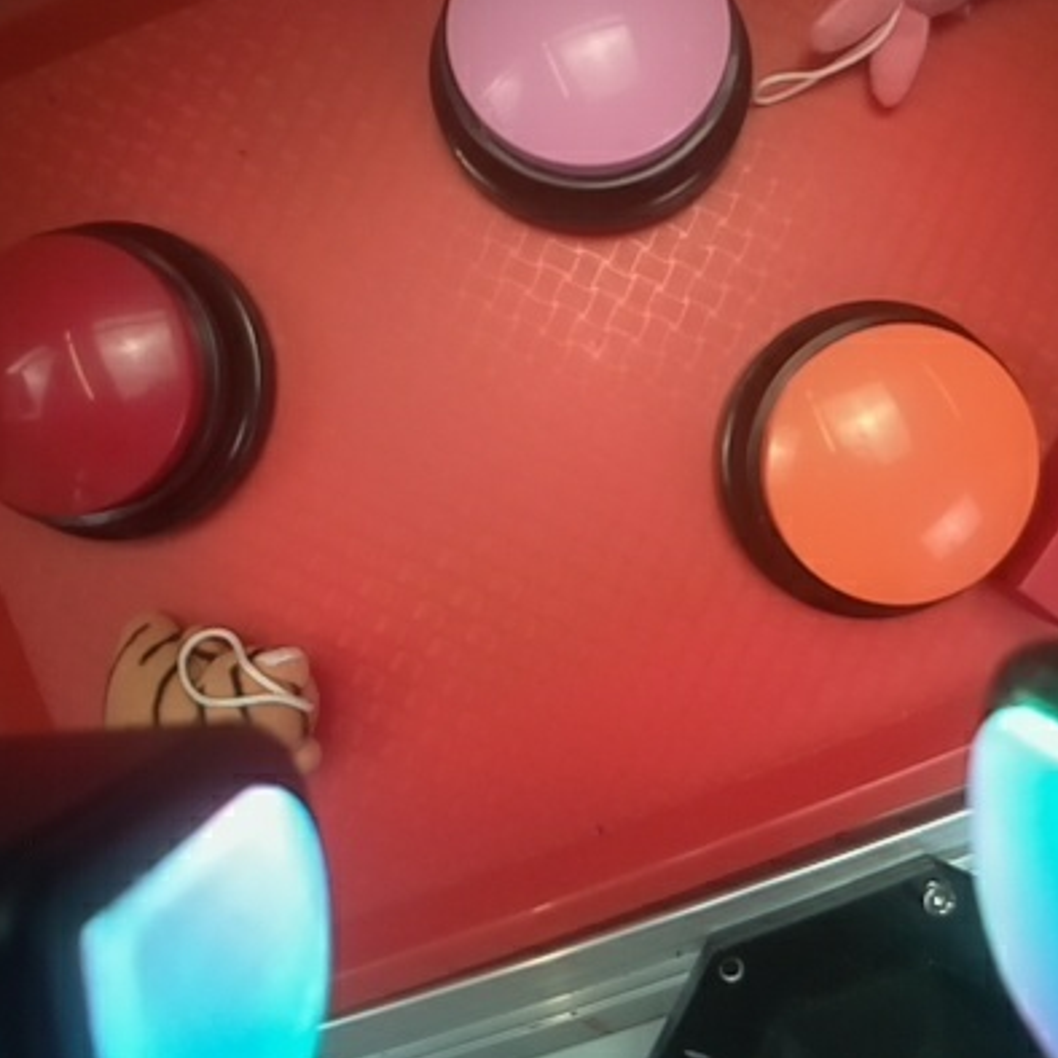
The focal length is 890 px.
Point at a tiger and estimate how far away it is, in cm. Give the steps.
Position in the image: (213, 678)
Edges: (113, 664), (317, 712)
Apparent size = √((317 − 113)² + (712 − 664)²) = 210 px
Real size ≈ 5.6 cm
Distance from the camera = focal length × real size ÷ apparent size = 890 × 5.6 ÷ 210 = 23.7 cm
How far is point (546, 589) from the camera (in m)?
0.25
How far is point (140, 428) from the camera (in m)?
0.22
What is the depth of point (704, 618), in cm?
25.7
